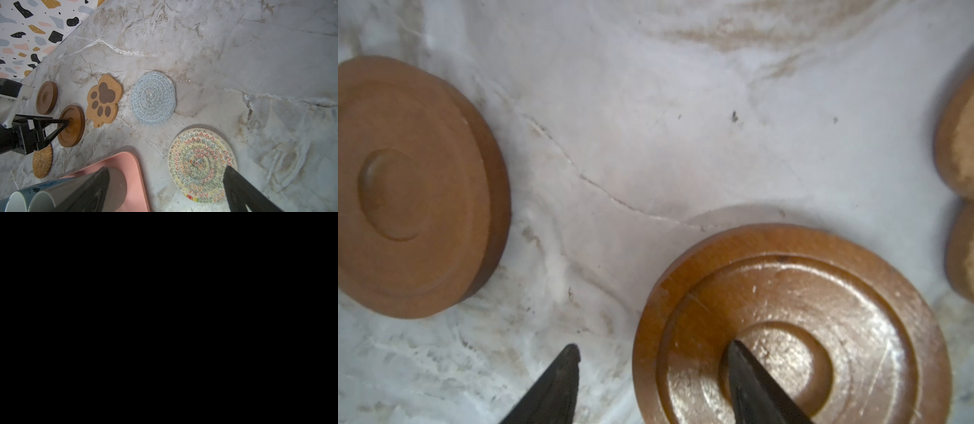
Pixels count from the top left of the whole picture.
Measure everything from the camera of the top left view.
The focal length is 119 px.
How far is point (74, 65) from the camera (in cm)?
37.9
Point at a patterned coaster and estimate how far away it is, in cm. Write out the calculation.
Pixel: (199, 163)
Edges: (188, 198), (213, 131)
Apparent size = sqrt((213 - 188)**2 + (198 - 131)**2) = 72 px
Real size ~ 10.7 cm
Depth = focal length * real size / apparent size = 119 * 10.7 / 72 = 17.7 cm
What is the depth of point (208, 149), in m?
0.187
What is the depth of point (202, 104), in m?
0.207
